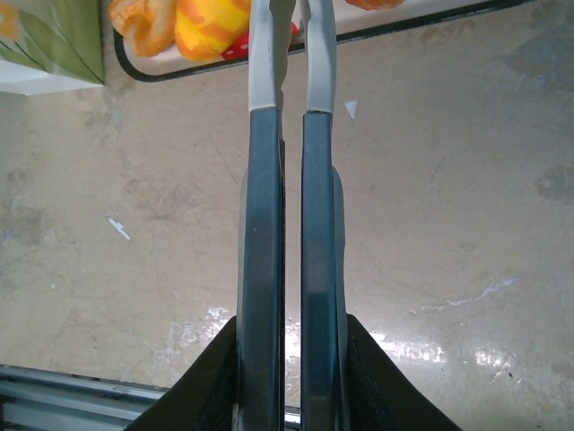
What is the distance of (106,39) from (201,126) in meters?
0.14

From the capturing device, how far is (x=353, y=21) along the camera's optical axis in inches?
10.10

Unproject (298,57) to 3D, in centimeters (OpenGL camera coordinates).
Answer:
(0.9, 12.1, -27.4)

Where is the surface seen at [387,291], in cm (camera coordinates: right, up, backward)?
(7.4, -5.7, -25.7)

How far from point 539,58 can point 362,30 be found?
116 mm

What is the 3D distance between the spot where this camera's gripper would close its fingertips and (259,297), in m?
0.03

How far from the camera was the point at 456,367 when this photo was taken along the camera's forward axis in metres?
0.24

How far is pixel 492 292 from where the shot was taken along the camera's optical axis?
234 millimetres

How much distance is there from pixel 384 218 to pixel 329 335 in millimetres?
192

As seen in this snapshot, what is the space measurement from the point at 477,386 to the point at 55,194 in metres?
0.42

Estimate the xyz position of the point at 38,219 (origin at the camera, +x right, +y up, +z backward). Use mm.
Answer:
(-267, -7, -373)

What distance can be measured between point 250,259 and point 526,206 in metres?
0.22

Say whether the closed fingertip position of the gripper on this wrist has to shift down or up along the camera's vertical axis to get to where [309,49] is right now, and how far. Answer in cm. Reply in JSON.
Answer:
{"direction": "up", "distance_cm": 7.6}

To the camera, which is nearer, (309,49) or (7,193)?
(309,49)

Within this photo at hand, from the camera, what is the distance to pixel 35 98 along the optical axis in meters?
0.37

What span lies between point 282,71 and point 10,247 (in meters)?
0.43

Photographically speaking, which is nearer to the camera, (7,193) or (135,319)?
(135,319)

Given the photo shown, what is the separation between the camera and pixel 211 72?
11.78 inches

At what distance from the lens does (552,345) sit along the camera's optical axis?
0.735 feet

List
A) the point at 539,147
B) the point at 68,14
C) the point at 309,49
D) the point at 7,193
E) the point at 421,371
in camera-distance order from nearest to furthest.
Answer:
the point at 309,49
the point at 539,147
the point at 421,371
the point at 68,14
the point at 7,193

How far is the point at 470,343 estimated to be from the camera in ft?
0.79

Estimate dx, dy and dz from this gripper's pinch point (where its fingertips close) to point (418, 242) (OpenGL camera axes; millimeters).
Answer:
(92, 12, -153)

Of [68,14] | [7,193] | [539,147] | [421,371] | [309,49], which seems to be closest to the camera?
[309,49]

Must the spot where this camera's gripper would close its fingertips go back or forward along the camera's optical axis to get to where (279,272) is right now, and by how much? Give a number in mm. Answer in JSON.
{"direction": "back", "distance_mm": 18}

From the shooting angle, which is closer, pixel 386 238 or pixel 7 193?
pixel 386 238

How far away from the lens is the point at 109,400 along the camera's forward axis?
34.9 cm

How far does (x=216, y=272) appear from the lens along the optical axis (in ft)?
0.99
